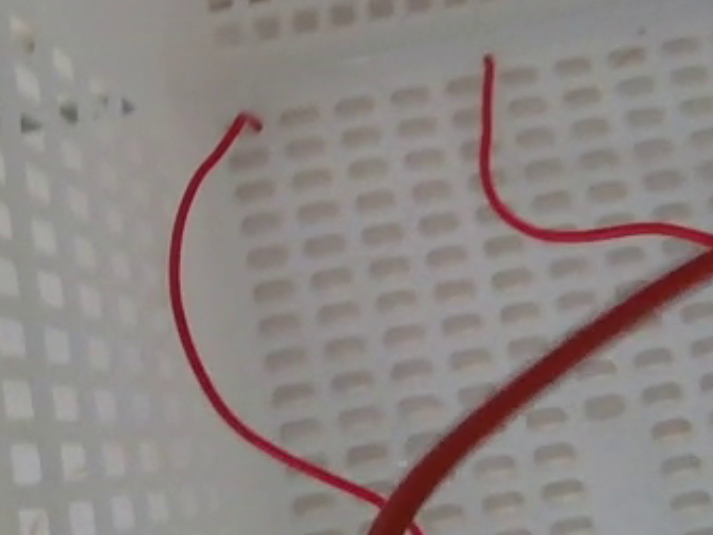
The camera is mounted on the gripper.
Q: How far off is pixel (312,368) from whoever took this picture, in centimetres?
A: I'd say 21.6 centimetres.
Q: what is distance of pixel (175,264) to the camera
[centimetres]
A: Estimated at 20.1 centimetres.
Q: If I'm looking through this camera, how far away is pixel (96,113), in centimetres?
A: The camera is 17.7 centimetres from pixel (96,113).
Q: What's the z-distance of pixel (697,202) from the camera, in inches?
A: Around 8.8 inches.
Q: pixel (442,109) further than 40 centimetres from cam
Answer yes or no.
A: no
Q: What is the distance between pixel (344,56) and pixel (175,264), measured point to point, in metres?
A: Estimated: 0.073 metres.
